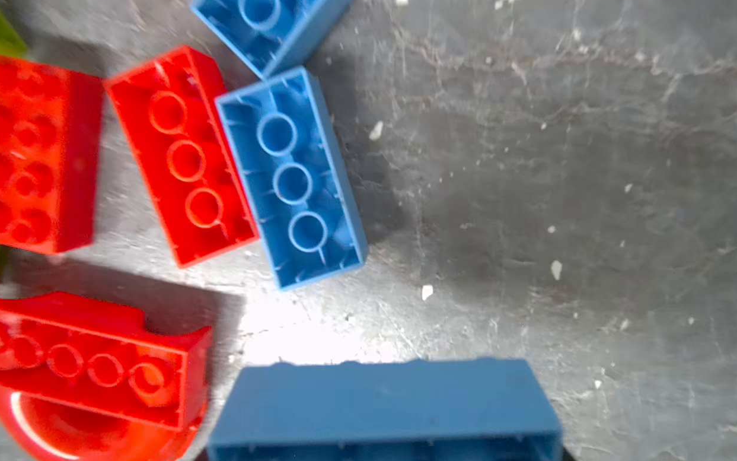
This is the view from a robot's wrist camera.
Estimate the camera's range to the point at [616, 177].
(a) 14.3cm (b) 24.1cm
(a)
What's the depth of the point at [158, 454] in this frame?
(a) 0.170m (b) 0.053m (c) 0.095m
(a)
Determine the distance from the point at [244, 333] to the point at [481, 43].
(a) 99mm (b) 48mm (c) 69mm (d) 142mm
(d)
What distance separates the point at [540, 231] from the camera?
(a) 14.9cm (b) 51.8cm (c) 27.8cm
(a)
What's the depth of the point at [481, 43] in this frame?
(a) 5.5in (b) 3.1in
(a)
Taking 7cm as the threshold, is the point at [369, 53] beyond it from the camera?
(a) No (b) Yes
(b)
